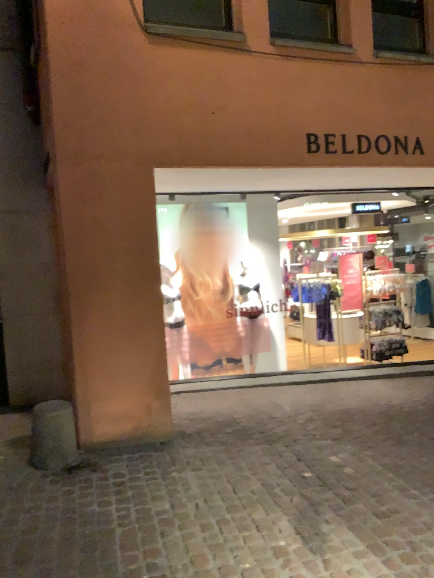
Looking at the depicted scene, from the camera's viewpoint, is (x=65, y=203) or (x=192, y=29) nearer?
(x=65, y=203)

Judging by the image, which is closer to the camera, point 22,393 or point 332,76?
point 332,76

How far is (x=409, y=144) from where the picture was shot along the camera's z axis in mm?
4742

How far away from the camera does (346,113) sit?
448 cm

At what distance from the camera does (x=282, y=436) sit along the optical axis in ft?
13.3

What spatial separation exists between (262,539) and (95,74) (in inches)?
131

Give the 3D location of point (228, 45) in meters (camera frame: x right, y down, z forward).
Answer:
(0.10, -1.97, 4.02)

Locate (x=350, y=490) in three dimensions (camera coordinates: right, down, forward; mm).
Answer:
(868, 1341, 3125)

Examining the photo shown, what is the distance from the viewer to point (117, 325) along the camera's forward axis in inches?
148

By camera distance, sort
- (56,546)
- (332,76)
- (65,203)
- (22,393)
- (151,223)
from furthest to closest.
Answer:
1. (22,393)
2. (332,76)
3. (151,223)
4. (65,203)
5. (56,546)

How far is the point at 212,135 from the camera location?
4004 millimetres

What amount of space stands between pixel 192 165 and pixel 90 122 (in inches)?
33.3

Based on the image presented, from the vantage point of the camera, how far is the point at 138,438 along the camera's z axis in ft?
12.5

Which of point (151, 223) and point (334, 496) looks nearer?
point (334, 496)

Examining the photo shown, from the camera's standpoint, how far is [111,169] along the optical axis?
12.1 ft

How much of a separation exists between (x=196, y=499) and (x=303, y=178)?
2982 mm

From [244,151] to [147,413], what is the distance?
2312 millimetres

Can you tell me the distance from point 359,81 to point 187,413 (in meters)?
3.50

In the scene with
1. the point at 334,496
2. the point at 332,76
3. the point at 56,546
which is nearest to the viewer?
the point at 56,546

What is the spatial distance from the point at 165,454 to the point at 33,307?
204 centimetres

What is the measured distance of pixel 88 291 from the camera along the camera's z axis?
365cm

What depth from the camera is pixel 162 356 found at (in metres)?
3.92

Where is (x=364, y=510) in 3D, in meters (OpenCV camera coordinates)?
(0.88, 1.36, 2.88)
